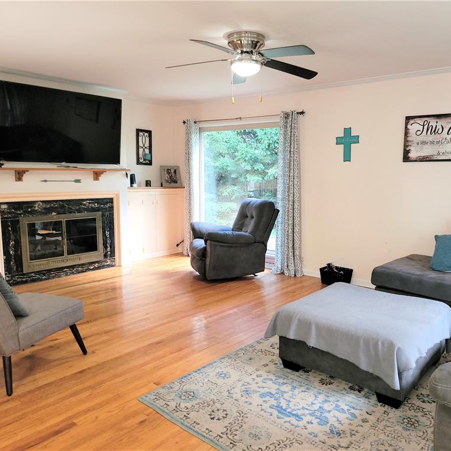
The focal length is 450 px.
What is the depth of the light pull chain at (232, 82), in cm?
360.6
